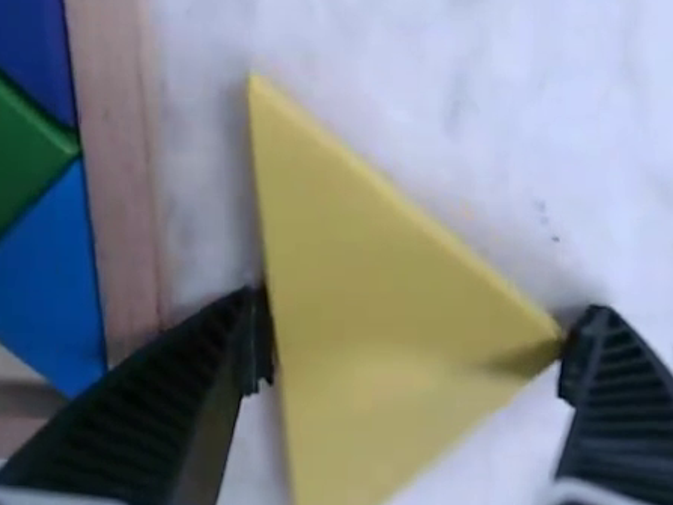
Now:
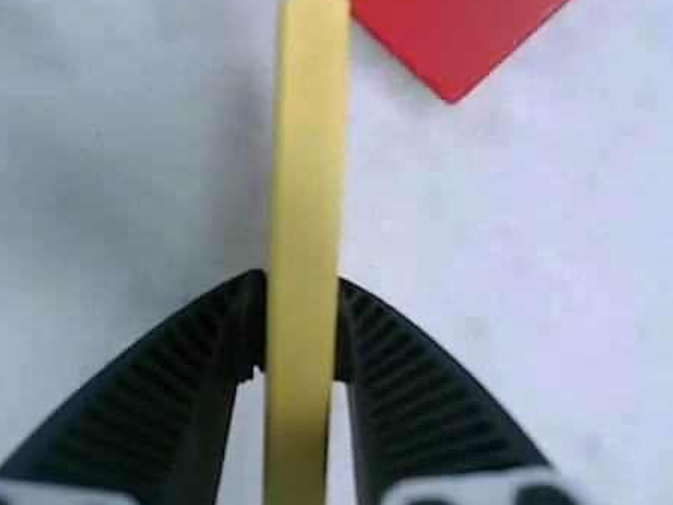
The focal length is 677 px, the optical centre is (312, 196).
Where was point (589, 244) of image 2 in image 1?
out of view
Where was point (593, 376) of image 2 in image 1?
out of view
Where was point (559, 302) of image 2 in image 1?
out of view
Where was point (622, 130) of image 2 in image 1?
out of view
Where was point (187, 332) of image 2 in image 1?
on the gripper
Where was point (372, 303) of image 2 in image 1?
on the gripper
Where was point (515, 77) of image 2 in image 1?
out of view
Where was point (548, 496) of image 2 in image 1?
on the gripper
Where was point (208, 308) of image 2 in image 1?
on the gripper
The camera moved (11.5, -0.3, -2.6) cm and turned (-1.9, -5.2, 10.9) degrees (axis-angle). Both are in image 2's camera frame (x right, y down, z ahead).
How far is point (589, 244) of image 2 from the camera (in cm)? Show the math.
Same point in image 1: out of view, so can't triangulate
Depth ≈ 12.9 cm
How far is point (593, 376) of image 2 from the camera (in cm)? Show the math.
Same point in image 1: out of view, so can't triangulate
Depth ≈ 14.2 cm
